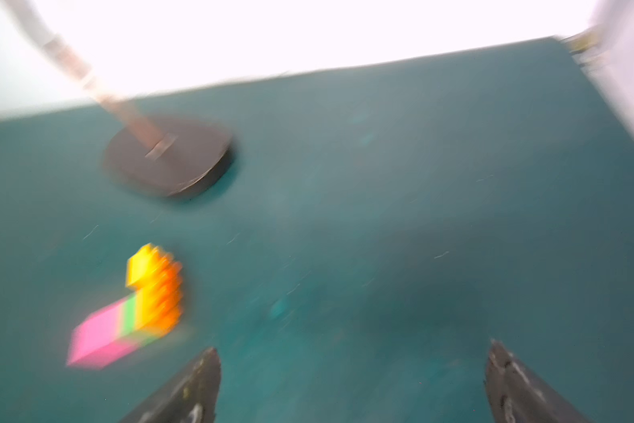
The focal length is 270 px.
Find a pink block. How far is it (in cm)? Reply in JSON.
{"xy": [97, 347], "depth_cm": 26.2}
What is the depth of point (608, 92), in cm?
35.8
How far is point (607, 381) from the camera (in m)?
0.20
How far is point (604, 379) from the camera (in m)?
0.20
